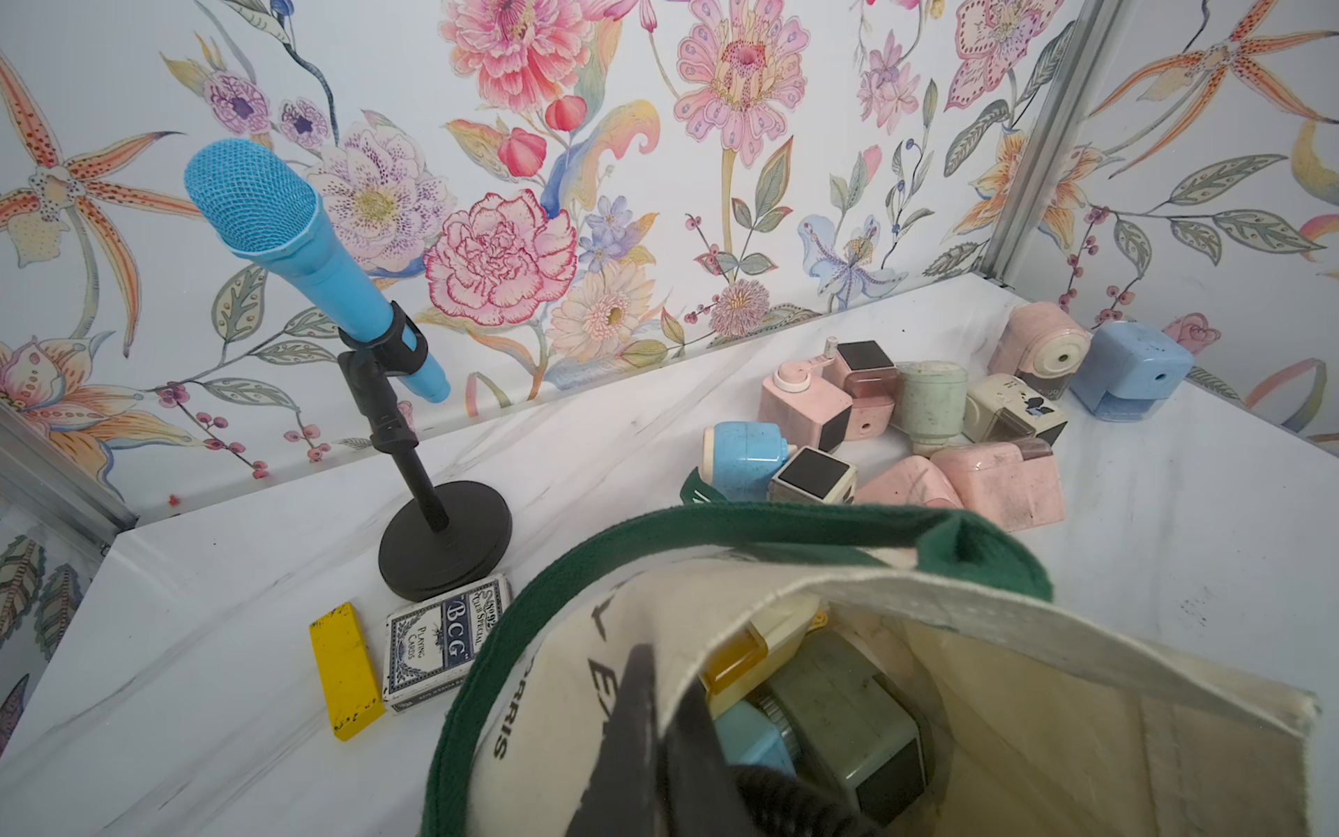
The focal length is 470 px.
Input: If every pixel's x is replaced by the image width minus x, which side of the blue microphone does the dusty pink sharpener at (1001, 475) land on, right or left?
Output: left
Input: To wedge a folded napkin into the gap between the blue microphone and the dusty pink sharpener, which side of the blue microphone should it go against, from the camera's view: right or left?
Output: right
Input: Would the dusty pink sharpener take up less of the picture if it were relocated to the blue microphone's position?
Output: no
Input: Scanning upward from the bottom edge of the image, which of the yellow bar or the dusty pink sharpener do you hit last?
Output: the dusty pink sharpener
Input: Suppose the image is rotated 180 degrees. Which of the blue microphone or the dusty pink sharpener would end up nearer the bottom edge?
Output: the blue microphone
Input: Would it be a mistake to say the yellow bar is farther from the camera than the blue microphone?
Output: no
